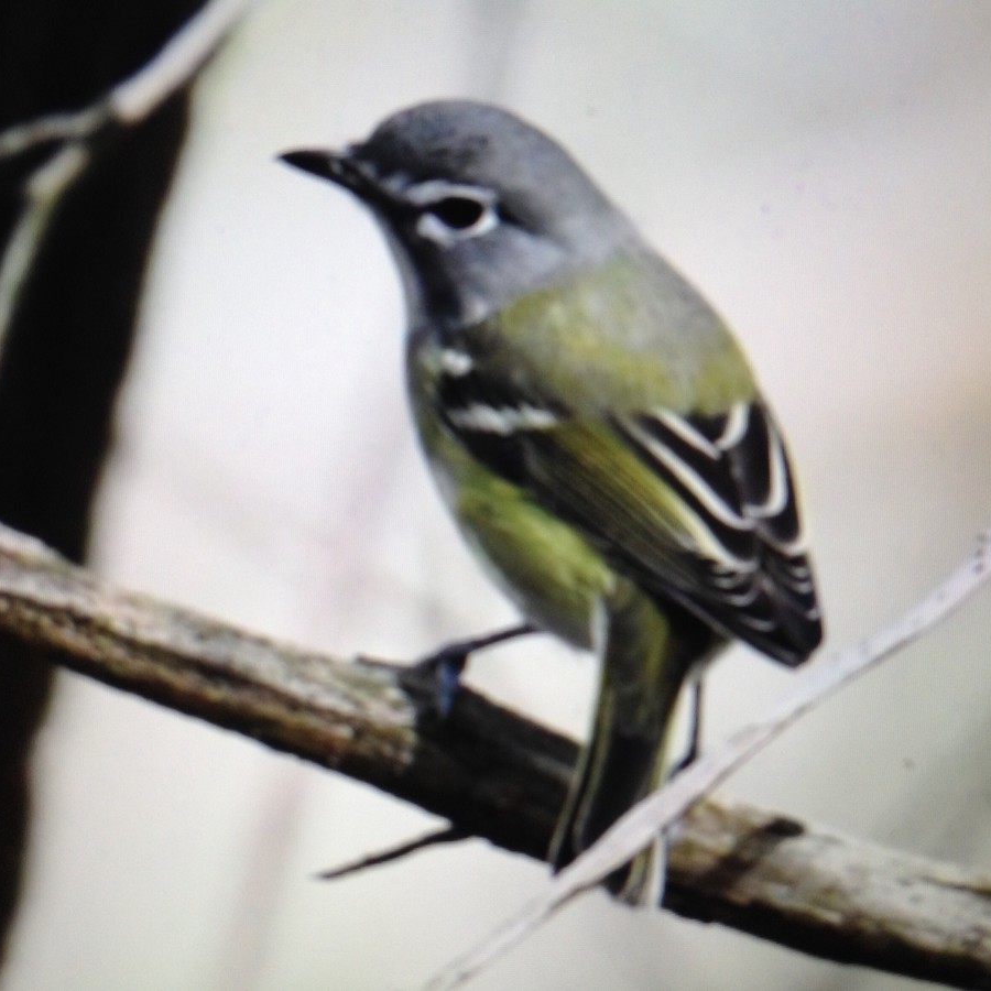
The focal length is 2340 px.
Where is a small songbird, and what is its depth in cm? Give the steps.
Position in the image: (585, 431)
Opposite edges: (446, 100), (644, 880)
Apparent size = √((644 − 446)² + (880 − 100)²) = 805 px
True size ≈ 11.6 cm
Distance = focal length × true size / apparent size = 2340 × 11.6 / 805 = 33.7 cm
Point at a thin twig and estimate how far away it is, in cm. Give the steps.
Position in the image: (396, 852)
Opposite edges: (317, 878), (469, 830)
Apparent size = √((469 − 317)² + (878 − 830)²) = 159 px
True size ≈ 2.3 cm
Distance = focal length × true size / apparent size = 2340 × 2.3 / 159 = 33.8 cm
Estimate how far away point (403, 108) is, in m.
0.345
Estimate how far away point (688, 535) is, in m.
0.323
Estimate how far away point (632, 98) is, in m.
0.346
